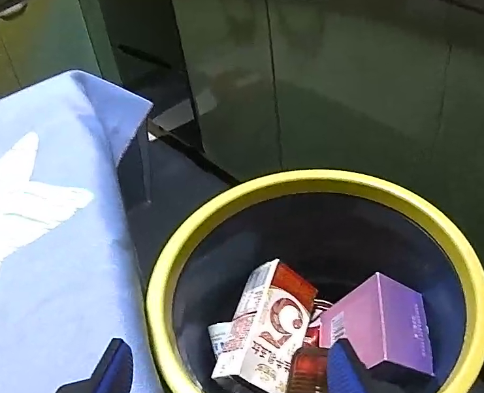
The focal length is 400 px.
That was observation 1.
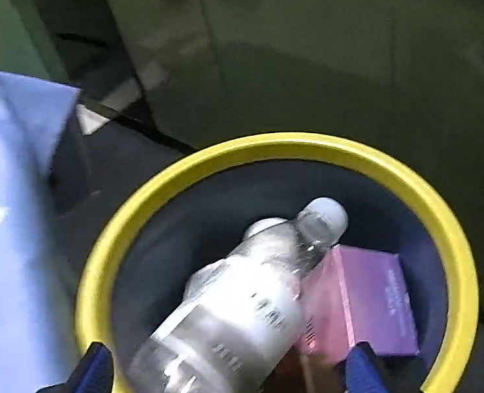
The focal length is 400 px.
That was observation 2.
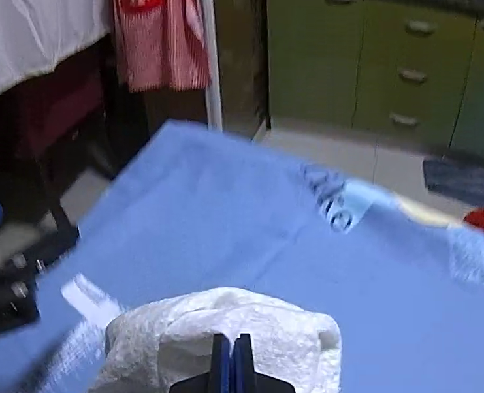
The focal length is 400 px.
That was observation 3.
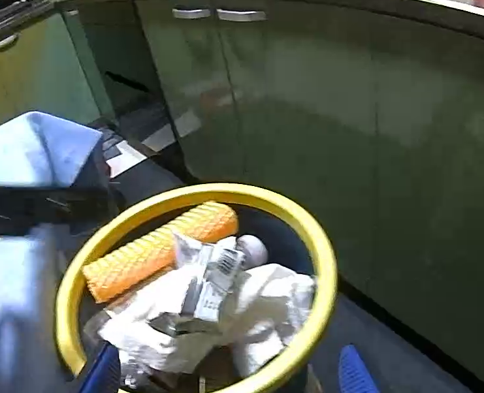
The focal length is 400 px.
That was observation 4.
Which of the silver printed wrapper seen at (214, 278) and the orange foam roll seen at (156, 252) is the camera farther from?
orange foam roll
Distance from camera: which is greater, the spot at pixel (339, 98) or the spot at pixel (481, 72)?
spot at pixel (339, 98)
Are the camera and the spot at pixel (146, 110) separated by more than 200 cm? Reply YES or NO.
NO
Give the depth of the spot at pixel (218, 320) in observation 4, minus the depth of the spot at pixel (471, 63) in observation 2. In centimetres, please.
-18.6
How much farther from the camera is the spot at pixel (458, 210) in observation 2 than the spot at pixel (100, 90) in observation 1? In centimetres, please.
19.6
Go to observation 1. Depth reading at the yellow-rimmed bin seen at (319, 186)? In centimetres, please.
33.3
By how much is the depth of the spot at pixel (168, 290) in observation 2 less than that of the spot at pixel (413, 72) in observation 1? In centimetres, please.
28.3
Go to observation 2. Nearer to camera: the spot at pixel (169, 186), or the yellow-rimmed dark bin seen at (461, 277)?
yellow-rimmed dark bin seen at (461, 277)
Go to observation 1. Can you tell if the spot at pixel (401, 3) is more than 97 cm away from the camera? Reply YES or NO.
NO
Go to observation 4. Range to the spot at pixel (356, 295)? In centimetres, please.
104.9
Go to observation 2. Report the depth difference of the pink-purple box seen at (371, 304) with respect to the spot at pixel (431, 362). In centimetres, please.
4.5
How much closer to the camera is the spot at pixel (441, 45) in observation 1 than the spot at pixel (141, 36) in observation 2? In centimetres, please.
48.4
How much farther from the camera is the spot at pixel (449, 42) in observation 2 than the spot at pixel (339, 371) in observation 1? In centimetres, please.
35.7
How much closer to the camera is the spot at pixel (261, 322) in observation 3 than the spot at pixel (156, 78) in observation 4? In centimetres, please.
111.6
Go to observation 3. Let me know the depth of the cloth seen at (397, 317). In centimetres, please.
29.6
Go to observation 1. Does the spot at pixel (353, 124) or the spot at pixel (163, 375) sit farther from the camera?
spot at pixel (353, 124)
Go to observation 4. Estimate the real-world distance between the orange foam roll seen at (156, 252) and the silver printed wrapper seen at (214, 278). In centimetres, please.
7.2
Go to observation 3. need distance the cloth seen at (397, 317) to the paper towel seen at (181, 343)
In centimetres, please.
22.8
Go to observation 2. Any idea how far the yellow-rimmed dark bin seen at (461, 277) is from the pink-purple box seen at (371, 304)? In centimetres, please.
6.6
